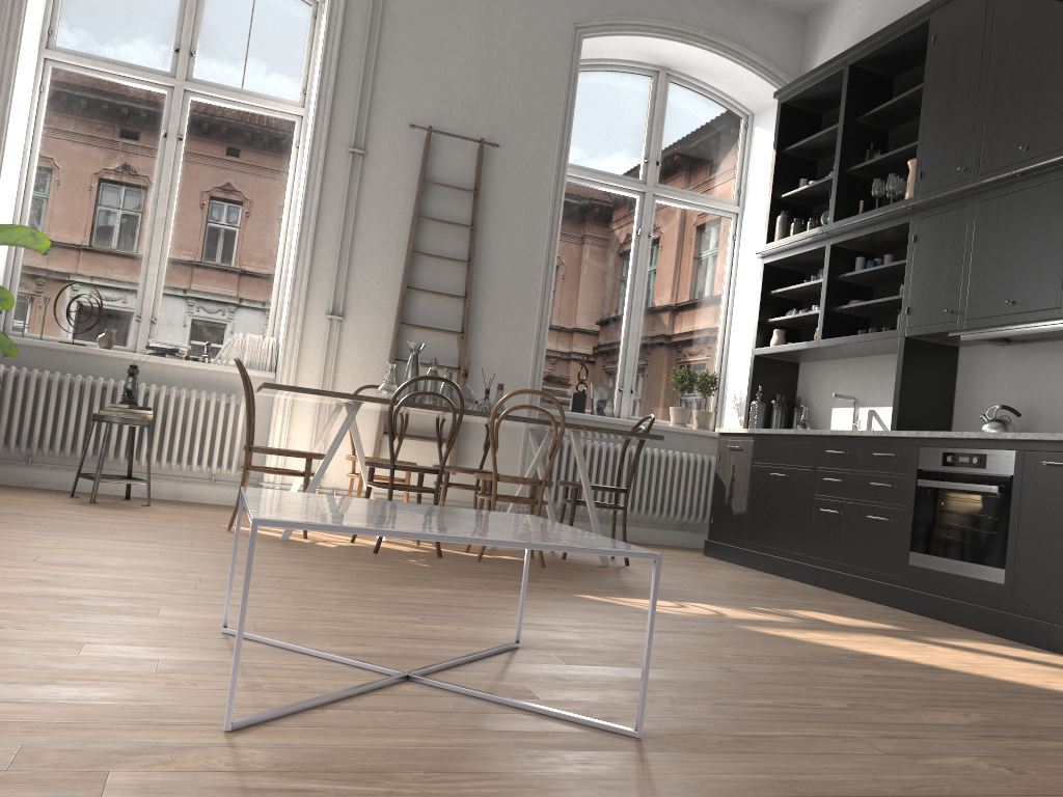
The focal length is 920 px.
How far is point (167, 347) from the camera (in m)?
6.235
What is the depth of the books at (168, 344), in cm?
627.2
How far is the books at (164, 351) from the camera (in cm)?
625.5
